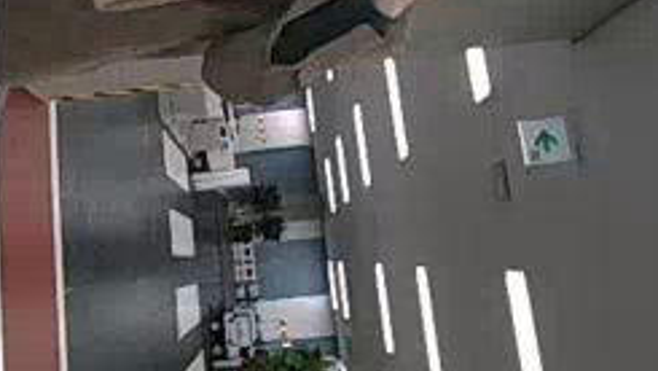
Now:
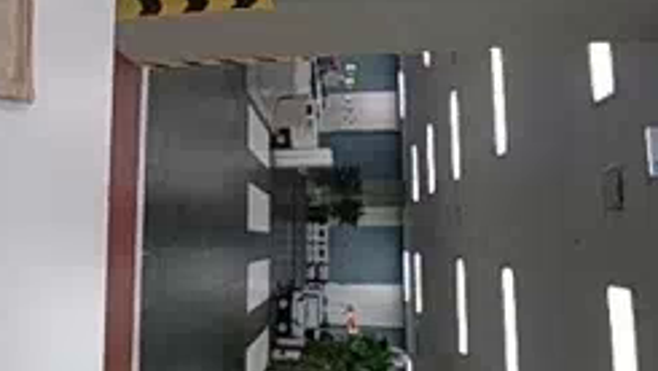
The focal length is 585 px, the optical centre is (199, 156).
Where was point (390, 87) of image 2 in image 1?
[299, 104]
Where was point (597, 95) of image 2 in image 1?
[477, 97]
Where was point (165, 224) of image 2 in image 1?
[85, 258]
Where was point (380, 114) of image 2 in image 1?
[292, 130]
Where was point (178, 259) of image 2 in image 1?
[102, 293]
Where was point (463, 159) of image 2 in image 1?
[371, 168]
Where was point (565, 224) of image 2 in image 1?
[464, 218]
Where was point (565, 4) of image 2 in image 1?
[436, 16]
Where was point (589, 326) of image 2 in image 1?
[495, 311]
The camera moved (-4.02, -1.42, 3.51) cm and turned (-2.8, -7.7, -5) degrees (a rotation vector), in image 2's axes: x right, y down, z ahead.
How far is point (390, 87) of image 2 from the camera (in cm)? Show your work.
In image 1: (299, 104)
Lens distortion: small
Without the rotation = (299, 104) rotated by (2.8, 7.7, 5) degrees = (389, 86)
Parallax in x = 389 - 390 = -1 px, too small to triangulate
Depth ≈ 1413.9 cm
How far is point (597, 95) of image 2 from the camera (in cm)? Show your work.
In image 1: (477, 97)
Lens distortion: small
Without the rotation = (477, 97) rotated by (2.8, 7.7, 5) degrees = (588, 92)
Parallax in x = 588 - 597 = -9 px, too small to triangulate
Depth ≈ 372.7 cm
